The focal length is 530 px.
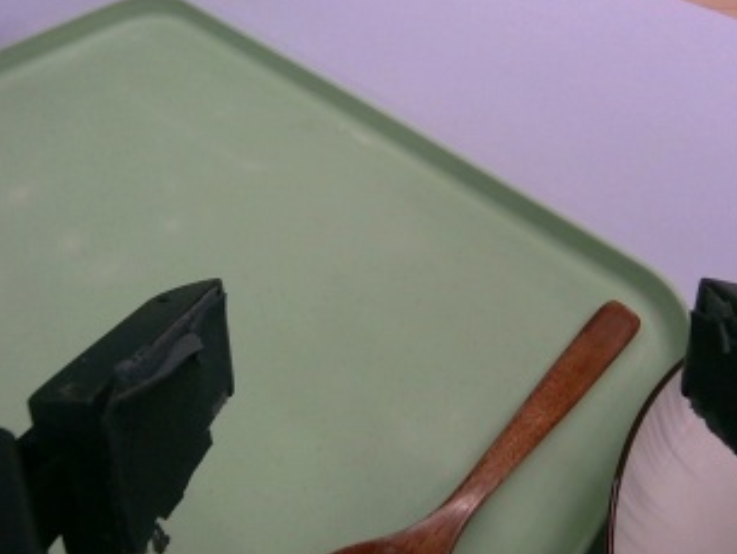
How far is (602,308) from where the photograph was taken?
19.6 centimetres

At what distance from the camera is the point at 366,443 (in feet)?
0.58

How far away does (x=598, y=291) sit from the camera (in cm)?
20.6

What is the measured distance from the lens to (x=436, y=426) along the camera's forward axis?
17.9 cm

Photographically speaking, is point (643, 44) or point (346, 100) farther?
point (643, 44)

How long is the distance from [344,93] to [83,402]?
0.795ft

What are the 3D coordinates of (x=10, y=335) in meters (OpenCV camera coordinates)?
(-0.136, 0.022, 0.212)

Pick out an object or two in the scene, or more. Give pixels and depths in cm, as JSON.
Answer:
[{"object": "spoon", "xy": [518, 448], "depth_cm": 16.7}]

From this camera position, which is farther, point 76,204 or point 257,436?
point 76,204

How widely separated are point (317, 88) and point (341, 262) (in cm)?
11.5

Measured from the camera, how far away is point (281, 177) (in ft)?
0.83

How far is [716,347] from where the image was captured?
8.5cm

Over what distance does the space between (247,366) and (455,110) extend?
17.5 cm

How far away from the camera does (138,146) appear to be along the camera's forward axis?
0.27m

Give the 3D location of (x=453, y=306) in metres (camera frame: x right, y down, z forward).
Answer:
(0.034, 0.012, 0.207)

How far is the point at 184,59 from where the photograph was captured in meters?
0.32

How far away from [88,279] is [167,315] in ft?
0.56
